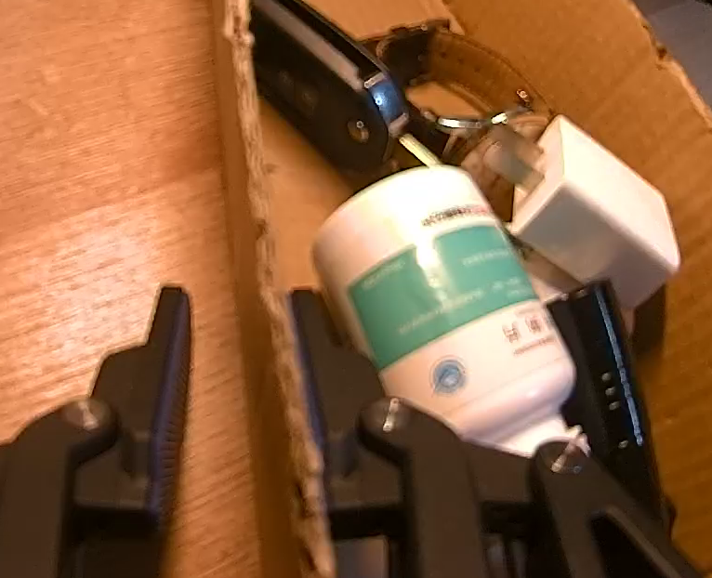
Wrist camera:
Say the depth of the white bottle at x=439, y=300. 4.2 inches
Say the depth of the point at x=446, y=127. 5.8 inches
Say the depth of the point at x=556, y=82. 7.2 inches
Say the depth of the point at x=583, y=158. 5.1 inches
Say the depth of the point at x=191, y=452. 4.6 inches
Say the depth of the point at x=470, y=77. 7.5 inches
